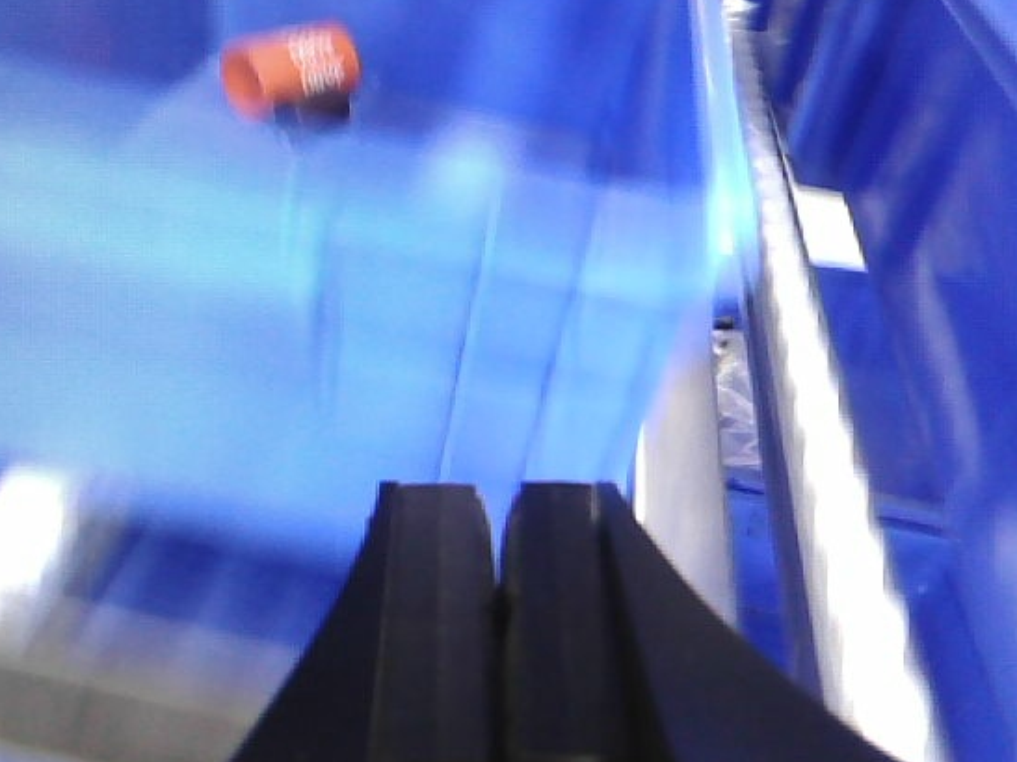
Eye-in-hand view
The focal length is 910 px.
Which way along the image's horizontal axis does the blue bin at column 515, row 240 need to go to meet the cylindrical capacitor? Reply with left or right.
left
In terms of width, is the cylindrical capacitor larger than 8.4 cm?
no
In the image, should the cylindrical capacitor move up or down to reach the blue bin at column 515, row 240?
down
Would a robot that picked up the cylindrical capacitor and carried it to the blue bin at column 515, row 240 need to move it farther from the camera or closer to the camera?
closer
